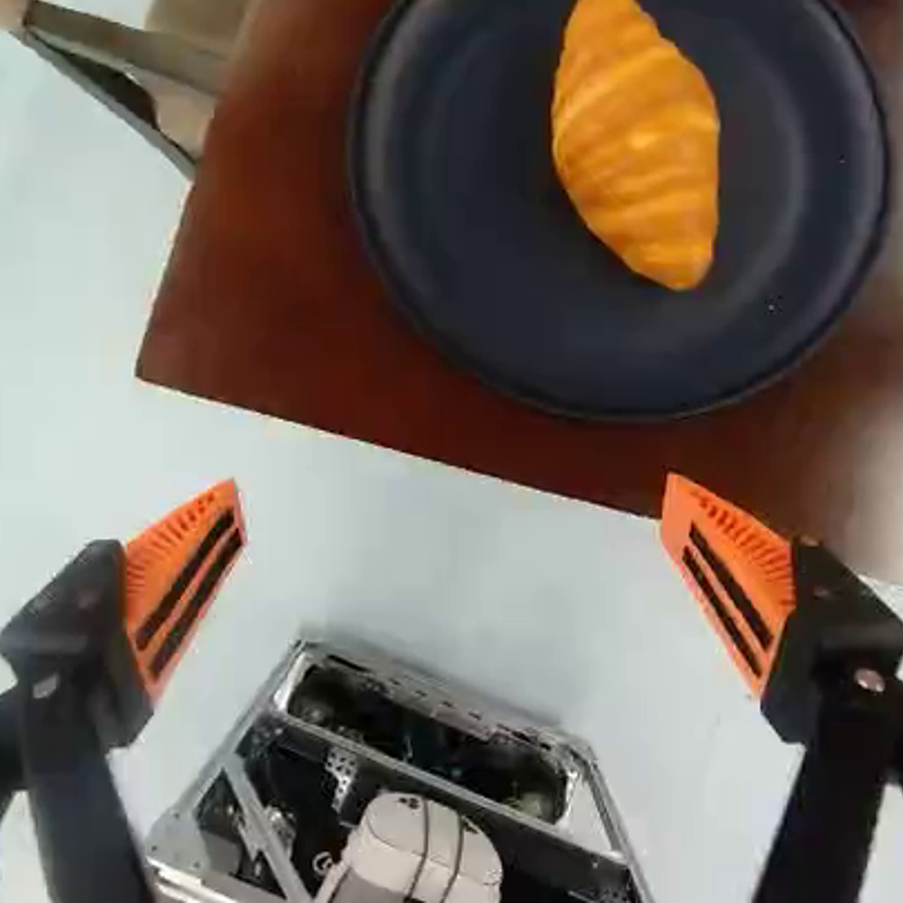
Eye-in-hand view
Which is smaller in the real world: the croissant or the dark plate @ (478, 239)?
the croissant

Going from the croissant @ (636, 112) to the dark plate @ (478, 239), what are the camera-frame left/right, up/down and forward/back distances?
6 centimetres left, then 4 centimetres down, then 4 centimetres forward

